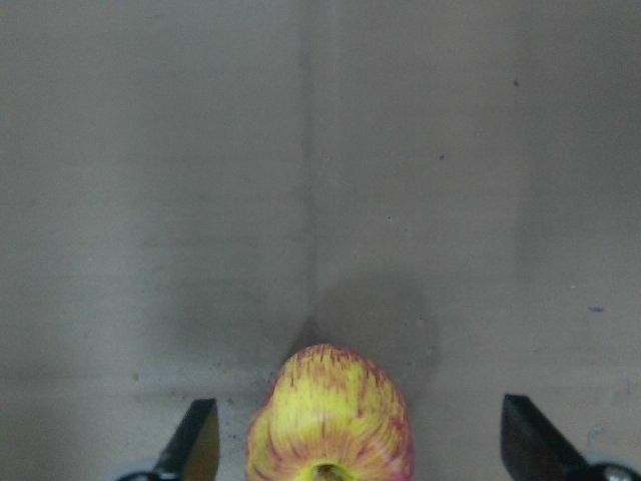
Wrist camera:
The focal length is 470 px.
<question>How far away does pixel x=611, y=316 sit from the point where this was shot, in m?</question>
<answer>0.217 metres</answer>
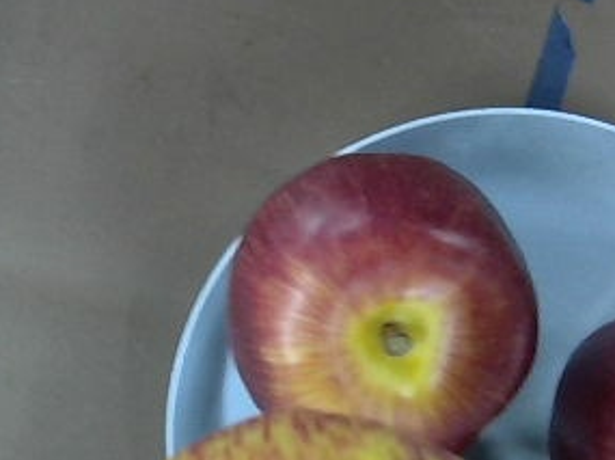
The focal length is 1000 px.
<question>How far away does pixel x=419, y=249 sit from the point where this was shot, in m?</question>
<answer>0.226 metres</answer>
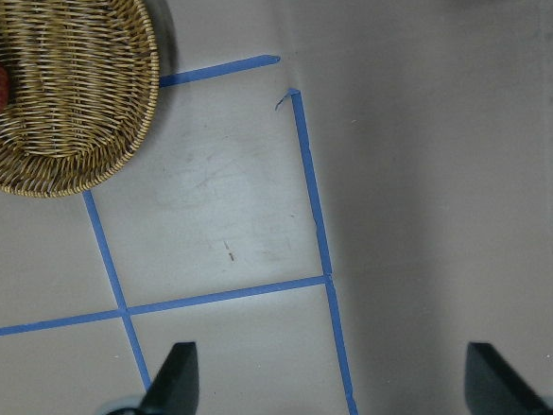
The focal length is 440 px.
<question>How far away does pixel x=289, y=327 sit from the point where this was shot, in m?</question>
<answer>0.493 metres</answer>
